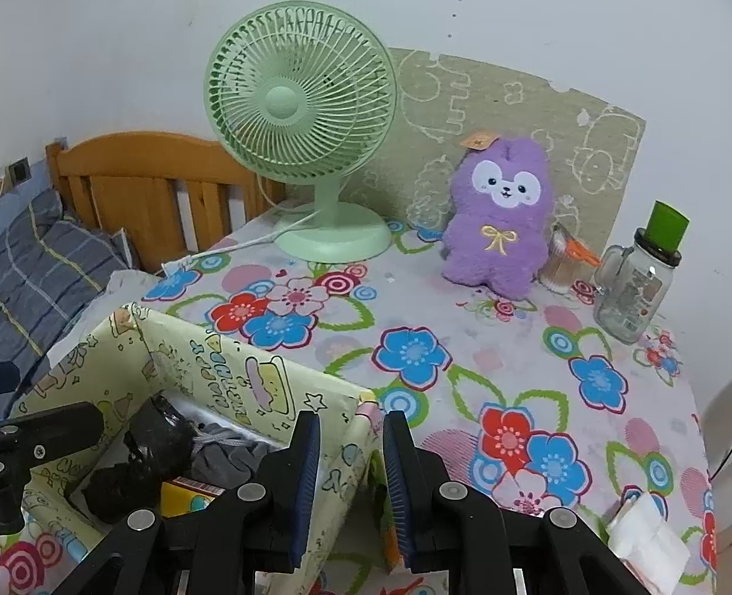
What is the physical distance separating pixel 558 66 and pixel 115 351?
59.8cm

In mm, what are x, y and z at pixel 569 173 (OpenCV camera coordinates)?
(299, -188, 451)

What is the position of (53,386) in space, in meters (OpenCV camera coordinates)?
(-0.202, 0.052, 0.163)

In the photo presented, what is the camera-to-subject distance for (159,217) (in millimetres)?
766

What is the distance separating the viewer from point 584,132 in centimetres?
40.9

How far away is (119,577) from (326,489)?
109mm

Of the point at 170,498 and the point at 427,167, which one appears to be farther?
the point at 427,167

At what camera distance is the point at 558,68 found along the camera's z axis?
375 millimetres

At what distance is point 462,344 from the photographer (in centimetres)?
36.6

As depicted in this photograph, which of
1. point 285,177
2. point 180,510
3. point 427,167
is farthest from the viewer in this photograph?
point 427,167

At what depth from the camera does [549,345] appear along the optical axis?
376 mm

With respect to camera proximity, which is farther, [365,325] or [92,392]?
[365,325]

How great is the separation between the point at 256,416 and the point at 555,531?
20.6 cm

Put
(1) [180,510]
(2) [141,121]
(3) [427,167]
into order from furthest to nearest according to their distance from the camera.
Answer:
(2) [141,121] > (3) [427,167] > (1) [180,510]

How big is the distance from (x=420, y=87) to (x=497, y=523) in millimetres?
547

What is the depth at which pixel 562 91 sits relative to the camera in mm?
391

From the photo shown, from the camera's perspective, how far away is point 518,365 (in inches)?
13.70

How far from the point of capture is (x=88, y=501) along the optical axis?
6.27 inches

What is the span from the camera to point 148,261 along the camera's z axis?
0.86m

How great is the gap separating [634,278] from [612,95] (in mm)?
259

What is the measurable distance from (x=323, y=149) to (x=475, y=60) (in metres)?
0.28

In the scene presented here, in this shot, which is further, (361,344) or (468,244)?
(468,244)

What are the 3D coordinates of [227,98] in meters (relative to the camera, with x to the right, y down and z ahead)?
(-0.146, -0.221, 0.332)
